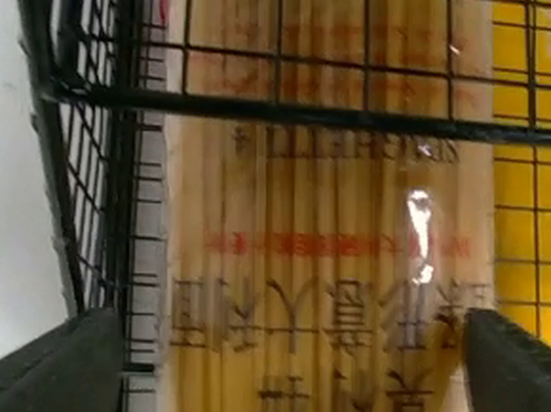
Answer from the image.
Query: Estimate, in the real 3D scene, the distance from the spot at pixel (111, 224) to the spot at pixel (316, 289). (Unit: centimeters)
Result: That's roughly 13.2 centimeters.
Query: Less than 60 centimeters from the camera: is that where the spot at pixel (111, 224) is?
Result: yes
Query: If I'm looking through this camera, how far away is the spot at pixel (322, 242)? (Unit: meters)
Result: Approximately 0.137 meters.
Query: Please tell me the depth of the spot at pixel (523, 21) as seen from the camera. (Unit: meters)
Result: The spot at pixel (523, 21) sits about 0.269 meters away.
